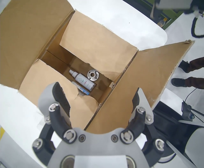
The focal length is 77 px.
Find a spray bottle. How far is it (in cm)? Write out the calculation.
Location: (82, 81)
Edge pixels: (69, 70), (93, 88)
Size in pixels = sqrt((93 - 69)^2 + (88 - 70)^2) = 30 px
Real size: about 13.4 cm
Distance = focal length * real size / size in pixels = 77 * 13.4 / 30 = 34.4 cm
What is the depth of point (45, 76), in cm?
21.5
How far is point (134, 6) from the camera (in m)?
0.89
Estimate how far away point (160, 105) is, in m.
0.63
